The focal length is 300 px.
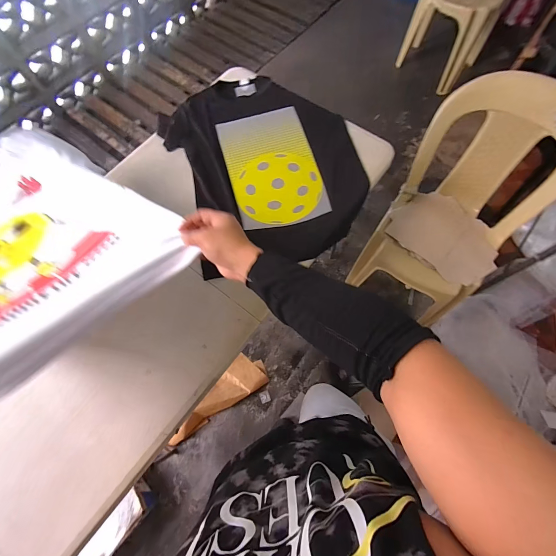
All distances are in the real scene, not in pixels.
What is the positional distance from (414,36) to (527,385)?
2308 mm

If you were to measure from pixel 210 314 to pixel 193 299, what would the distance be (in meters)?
0.052

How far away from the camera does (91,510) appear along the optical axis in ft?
1.797

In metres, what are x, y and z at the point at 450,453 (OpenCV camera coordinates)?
(0.114, 0.117, 0.196)

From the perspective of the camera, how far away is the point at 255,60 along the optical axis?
2307mm

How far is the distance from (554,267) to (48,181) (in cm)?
191.6

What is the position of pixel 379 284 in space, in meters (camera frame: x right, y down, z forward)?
(0.505, 0.031, 1.478)

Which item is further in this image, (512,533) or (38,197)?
(38,197)

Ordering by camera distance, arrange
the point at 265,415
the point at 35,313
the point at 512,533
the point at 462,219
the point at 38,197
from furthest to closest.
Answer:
1. the point at 265,415
2. the point at 462,219
3. the point at 38,197
4. the point at 35,313
5. the point at 512,533

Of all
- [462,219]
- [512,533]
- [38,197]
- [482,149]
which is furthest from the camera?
[462,219]

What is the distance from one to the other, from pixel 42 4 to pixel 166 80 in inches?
30.04

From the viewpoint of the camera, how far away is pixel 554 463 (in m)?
0.167

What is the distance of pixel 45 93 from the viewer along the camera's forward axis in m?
1.996

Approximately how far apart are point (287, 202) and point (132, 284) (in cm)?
47.5

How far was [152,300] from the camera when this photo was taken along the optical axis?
65.9 cm

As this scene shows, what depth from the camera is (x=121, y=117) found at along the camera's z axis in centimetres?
213.0

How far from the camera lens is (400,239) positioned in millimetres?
1077

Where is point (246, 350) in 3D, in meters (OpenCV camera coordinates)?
(-0.153, 0.350, 1.427)

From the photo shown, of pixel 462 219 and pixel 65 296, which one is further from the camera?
pixel 462 219

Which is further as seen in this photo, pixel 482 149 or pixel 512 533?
pixel 482 149

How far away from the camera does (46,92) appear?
78.87 inches

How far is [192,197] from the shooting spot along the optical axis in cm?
79.5

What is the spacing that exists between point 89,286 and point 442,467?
0.511 m
